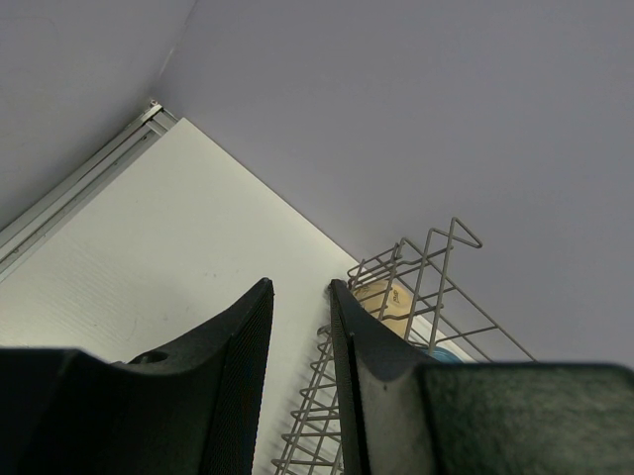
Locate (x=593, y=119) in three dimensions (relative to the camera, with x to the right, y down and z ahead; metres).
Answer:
(0.306, -0.133, 0.422)

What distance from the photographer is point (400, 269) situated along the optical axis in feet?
2.216

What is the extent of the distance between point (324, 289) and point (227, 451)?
1.856ft

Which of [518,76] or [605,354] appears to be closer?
[518,76]

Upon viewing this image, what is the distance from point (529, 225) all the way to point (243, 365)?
1.800 ft

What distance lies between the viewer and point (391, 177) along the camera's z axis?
0.561 metres

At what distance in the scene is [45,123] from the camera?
1.155ft

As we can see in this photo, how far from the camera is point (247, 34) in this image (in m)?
0.496

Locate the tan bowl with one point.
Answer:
(391, 302)

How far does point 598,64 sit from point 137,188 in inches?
21.82

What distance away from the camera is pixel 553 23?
379 mm

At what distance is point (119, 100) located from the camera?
0.495 metres

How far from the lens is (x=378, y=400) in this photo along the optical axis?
0.152 ft

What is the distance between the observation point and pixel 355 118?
1.702 ft

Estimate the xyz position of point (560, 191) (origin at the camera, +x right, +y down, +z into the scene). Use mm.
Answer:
(312, -62, 490)

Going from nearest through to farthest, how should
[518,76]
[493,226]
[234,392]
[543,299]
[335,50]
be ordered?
1. [234,392]
2. [518,76]
3. [335,50]
4. [493,226]
5. [543,299]

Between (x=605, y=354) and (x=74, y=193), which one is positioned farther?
(x=605, y=354)

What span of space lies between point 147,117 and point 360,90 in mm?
337
